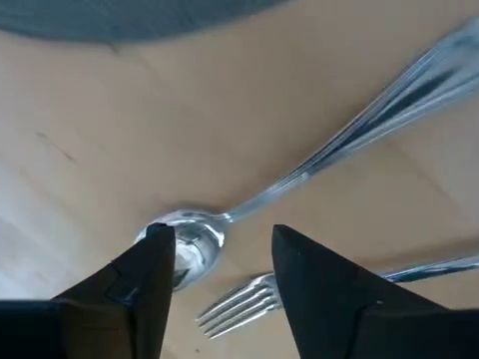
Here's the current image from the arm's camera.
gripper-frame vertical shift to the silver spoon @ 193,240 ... 0.031 m down
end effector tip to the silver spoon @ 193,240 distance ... 0.062 m
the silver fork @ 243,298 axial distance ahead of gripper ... 0.055 m
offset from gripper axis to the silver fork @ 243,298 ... 0.017 m to the right, 0.071 m down
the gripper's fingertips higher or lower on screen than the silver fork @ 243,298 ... higher
